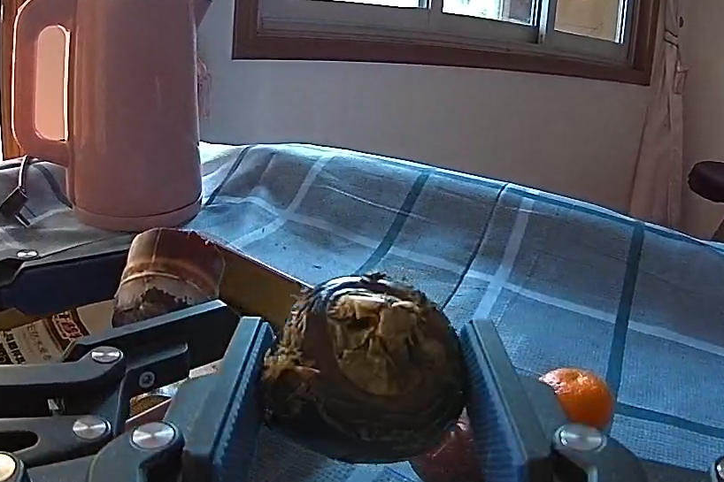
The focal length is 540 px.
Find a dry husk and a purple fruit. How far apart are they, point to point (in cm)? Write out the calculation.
Dry husk: at (365, 379), depth ≈ 9.9 cm
Purple fruit: at (450, 463), depth ≈ 20.7 cm
Difference across the image ≈ 8.7 cm
Depth difference = 20.7 − 9.9 = 10.8 cm
Total distance = √(difference across the image² + depth difference²) = √(8.7² + 10.8²) = 13.9 cm
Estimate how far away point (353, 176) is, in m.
0.532
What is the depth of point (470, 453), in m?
0.207
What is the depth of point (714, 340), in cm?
34.9
